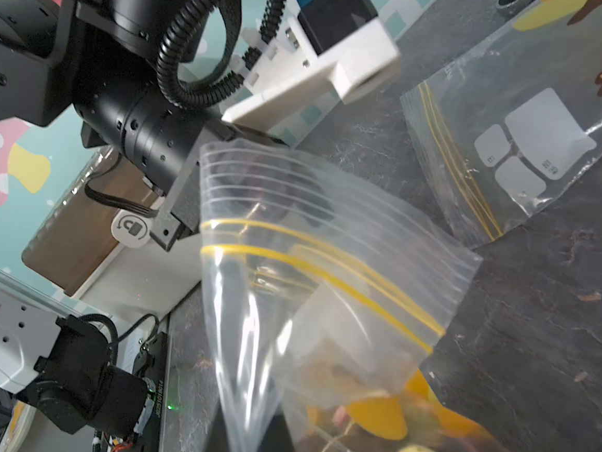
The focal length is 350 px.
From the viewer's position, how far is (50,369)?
311mm

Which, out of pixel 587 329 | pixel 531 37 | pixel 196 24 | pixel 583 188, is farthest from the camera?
pixel 531 37

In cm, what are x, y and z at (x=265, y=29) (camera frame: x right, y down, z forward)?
(-1.7, -8.6, 16.0)

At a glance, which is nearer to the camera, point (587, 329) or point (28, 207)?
point (587, 329)

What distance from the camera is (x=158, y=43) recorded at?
0.173m

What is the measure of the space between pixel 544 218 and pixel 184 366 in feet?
1.271

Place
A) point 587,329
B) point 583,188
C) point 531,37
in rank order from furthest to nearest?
point 531,37, point 583,188, point 587,329

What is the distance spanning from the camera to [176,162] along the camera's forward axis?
0.590ft

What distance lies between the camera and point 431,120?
1.091 feet

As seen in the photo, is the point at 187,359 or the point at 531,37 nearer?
the point at 531,37

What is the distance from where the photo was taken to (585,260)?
22.3 centimetres

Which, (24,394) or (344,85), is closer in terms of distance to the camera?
(344,85)

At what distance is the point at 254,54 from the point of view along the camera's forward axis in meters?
0.163

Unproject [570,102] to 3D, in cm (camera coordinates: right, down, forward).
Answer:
(15.3, -6.8, 22.9)

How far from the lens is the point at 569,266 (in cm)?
22.6

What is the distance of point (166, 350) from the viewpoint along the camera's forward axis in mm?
478

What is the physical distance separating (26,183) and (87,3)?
1.649ft

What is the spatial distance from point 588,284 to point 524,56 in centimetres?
15.1

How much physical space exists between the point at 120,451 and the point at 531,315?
44.0 centimetres

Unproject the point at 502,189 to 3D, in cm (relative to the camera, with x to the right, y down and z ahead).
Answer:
(13.1, -2.4, 25.9)

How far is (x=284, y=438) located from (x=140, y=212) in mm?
344

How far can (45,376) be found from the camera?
30.8 centimetres
